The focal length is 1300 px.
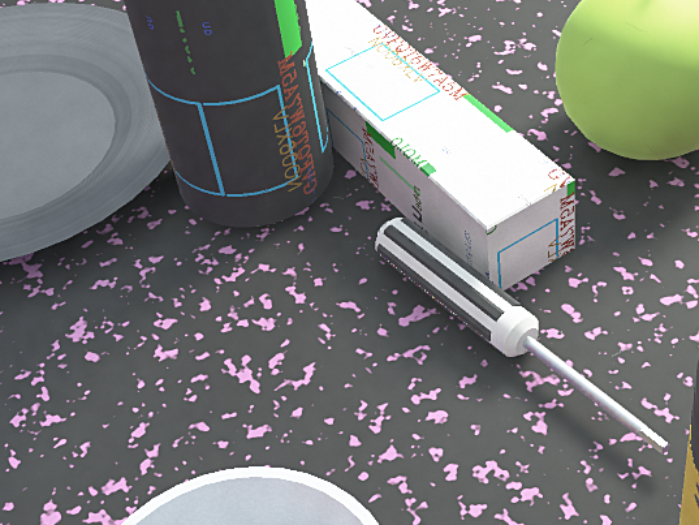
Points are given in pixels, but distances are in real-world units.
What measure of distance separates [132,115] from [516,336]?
0.719ft

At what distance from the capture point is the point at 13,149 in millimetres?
584

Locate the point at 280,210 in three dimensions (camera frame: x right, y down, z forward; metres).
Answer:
(-0.028, -0.021, 0.525)

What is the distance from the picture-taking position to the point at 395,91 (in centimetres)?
52.6

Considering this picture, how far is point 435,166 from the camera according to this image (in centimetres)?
49.2

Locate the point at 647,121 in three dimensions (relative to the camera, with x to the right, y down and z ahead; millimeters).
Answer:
(115, -54, 494)

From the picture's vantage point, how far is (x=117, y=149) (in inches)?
22.48

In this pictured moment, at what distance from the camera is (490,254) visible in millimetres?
477

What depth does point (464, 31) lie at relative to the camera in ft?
2.007

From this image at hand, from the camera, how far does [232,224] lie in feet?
1.736

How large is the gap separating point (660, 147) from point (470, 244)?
8.8 cm

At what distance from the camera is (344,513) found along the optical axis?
1.057 feet
